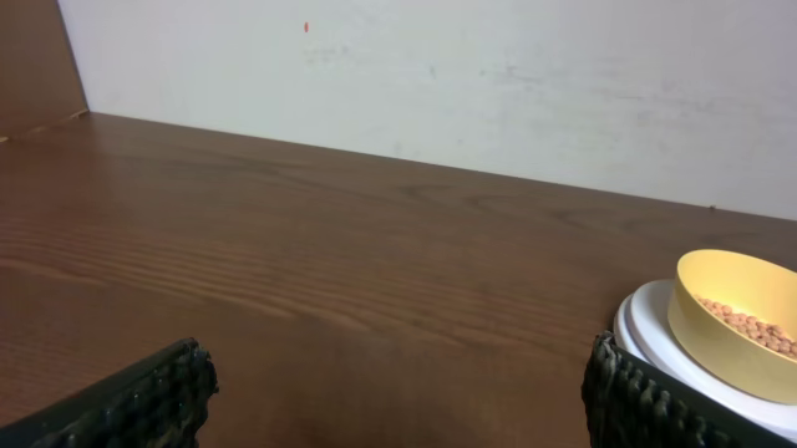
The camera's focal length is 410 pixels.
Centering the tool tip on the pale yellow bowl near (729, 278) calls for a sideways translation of 25.9 cm right.
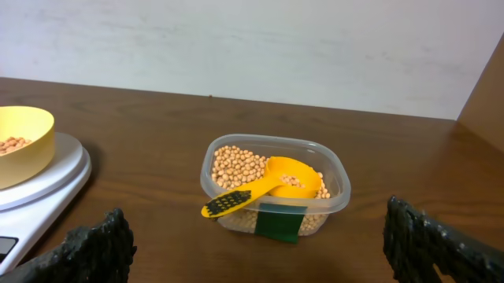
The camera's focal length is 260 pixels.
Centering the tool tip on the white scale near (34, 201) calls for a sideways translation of 22.8 cm left.
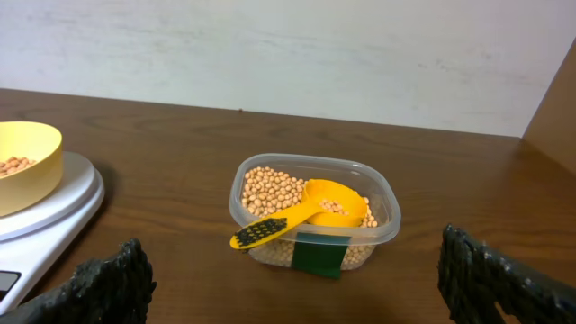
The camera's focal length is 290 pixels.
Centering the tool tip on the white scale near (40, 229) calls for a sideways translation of 22.8 cm left.
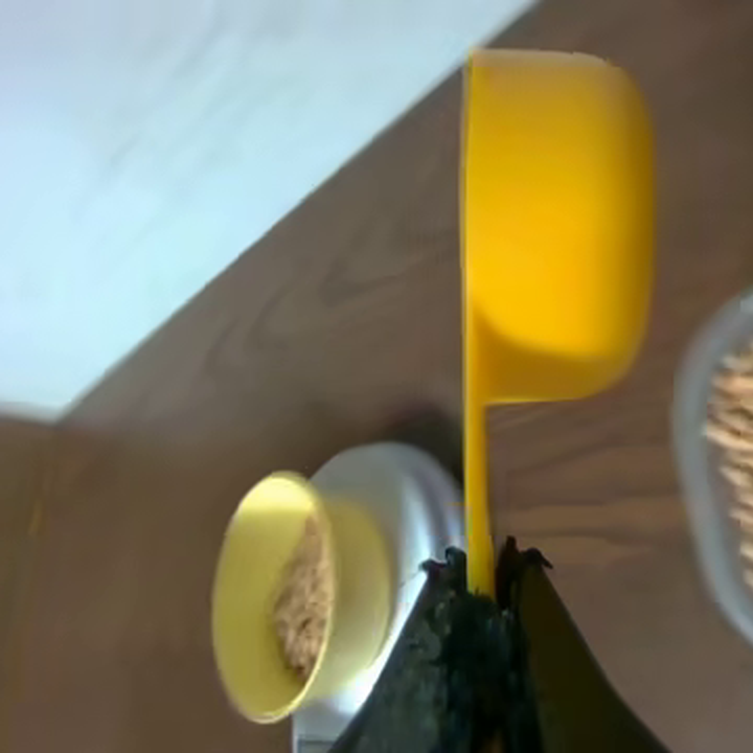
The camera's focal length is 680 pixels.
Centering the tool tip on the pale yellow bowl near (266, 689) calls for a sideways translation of 10.5 cm left.
